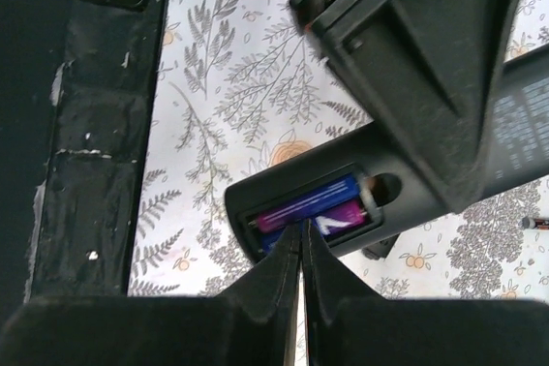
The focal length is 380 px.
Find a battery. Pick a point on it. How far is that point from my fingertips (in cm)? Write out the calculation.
Where the fingertips would meet: pixel (301, 232), depth ≈ 14.9 cm
Battery: pixel (325, 198), depth ≈ 14.5 cm
Ahead = object depth - fingertip depth = 14.5 - 14.9 = -0.4 cm
Right of the fingertips ≈ 0.9 cm
Down from the fingertips ≈ -1.4 cm
Distance = √(ahead² + right² + down²) = √((-0.4)² + 0.9² + (-1.4)²) = 1.7 cm
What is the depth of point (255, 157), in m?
0.300
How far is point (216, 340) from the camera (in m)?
0.041
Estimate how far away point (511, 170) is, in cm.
14.2
